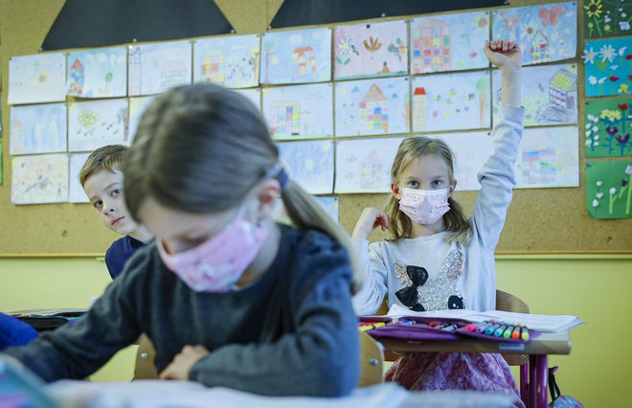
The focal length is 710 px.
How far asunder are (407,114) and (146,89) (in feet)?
4.87

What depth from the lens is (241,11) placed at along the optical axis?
3.83 meters

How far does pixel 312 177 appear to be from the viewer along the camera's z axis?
3646mm

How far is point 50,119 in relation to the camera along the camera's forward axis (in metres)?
4.12

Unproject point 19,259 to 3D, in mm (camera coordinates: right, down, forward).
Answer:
(-1727, 321, 4145)

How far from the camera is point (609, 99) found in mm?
3217

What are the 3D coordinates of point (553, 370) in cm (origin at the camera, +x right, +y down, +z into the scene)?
(72, 50, 214)

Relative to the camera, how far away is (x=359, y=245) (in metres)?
2.28

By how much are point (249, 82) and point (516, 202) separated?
152 cm

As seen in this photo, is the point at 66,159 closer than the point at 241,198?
No

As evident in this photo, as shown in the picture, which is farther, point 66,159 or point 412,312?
point 66,159

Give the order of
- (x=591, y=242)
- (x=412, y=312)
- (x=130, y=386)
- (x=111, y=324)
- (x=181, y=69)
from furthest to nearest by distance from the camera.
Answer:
(x=181, y=69)
(x=591, y=242)
(x=412, y=312)
(x=111, y=324)
(x=130, y=386)

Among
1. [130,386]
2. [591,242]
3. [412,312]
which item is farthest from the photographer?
[591,242]

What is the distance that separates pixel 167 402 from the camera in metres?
0.71

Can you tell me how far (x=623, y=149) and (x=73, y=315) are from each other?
2.41 metres

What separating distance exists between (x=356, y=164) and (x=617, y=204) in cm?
122

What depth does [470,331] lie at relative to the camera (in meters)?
1.59

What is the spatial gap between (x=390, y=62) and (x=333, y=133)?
0.45 m

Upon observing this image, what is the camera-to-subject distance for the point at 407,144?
257 centimetres

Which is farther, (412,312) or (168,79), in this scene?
(168,79)

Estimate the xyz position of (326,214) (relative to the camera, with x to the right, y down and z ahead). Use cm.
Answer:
(2, 2, 110)

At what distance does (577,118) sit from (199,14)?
81.0 inches

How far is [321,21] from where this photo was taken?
145 inches
